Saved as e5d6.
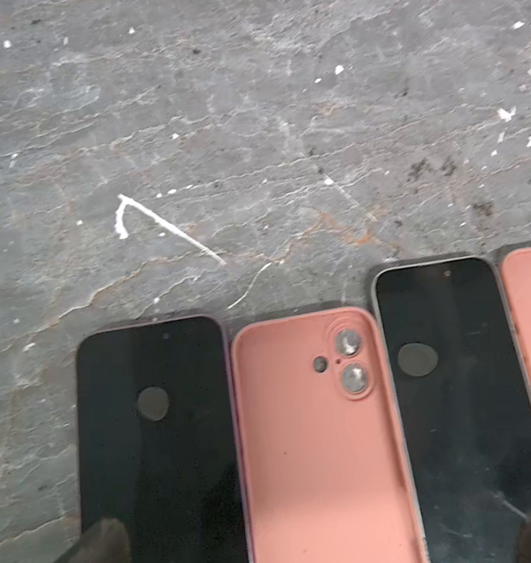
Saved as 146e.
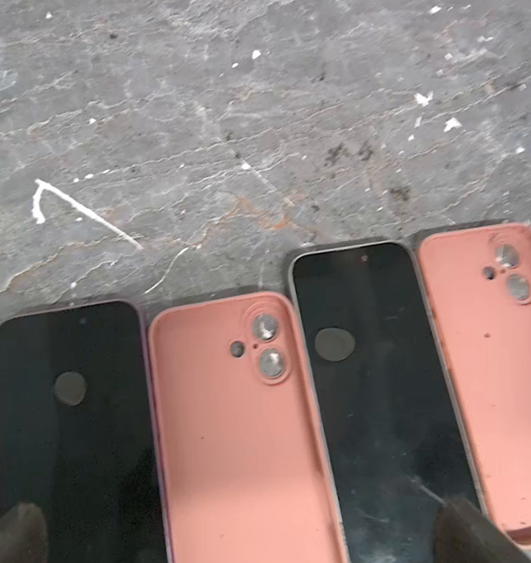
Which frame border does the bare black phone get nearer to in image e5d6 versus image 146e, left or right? Right.
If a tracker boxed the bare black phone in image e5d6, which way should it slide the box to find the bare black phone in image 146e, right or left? Left.
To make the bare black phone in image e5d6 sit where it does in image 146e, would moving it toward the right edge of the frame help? No.
